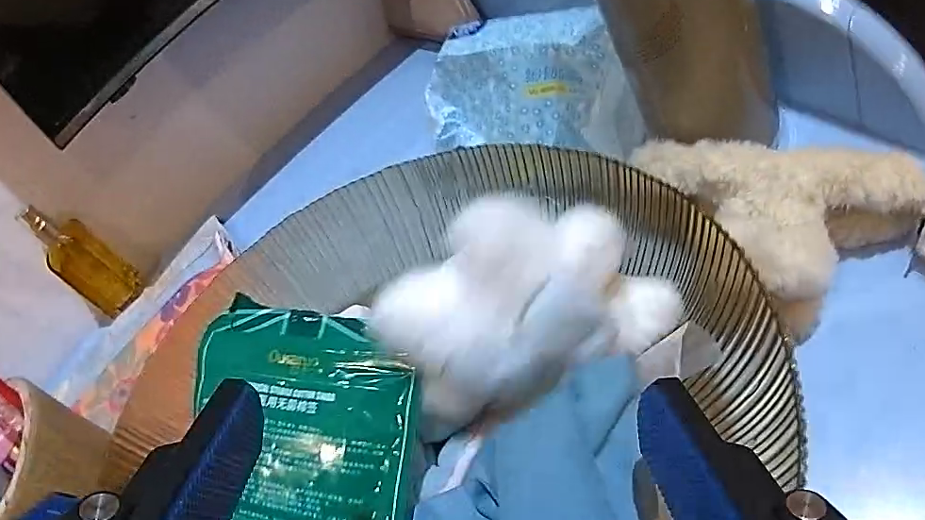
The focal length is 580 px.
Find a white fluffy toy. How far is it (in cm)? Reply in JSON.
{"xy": [531, 297], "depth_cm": 17.2}
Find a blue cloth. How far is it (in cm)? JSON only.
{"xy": [541, 511], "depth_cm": 13.2}
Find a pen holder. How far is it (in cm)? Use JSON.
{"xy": [59, 455], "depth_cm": 19.7}
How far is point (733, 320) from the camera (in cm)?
16.4
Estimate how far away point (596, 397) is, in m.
0.147
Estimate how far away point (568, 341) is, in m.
0.171
